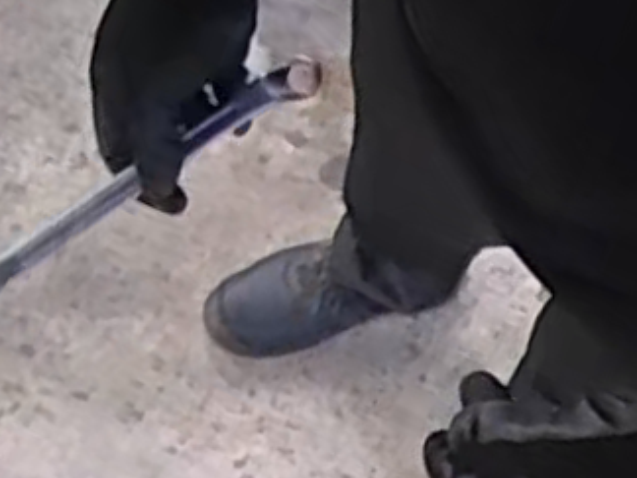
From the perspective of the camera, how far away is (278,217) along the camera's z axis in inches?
56.74

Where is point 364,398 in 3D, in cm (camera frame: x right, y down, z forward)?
(5.0, 17.4, 135.9)

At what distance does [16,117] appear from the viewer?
1469 millimetres

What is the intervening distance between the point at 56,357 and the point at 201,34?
829 millimetres

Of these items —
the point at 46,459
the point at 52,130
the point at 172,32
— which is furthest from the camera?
the point at 52,130

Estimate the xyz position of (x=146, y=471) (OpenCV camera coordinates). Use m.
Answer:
(-0.183, 0.247, 1.332)

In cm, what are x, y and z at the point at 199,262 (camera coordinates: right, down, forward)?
(-13.5, 2.7, 141.7)

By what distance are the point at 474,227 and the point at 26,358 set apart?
61.2 cm

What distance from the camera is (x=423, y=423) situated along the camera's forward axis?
53.20 inches

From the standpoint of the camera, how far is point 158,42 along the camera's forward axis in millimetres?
610

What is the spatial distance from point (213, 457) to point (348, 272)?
0.857 feet

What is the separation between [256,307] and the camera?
4.370 feet

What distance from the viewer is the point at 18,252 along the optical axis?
2.171ft

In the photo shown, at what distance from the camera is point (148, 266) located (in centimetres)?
139.9

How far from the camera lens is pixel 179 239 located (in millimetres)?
1417

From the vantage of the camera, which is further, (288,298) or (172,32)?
(288,298)

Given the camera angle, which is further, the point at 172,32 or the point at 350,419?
the point at 350,419

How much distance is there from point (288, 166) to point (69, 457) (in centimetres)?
40.7

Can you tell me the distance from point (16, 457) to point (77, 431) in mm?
68

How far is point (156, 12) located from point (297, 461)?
80.7cm

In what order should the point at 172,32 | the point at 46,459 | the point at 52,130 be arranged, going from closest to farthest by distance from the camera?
the point at 172,32 < the point at 46,459 < the point at 52,130

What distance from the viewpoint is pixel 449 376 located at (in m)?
1.370
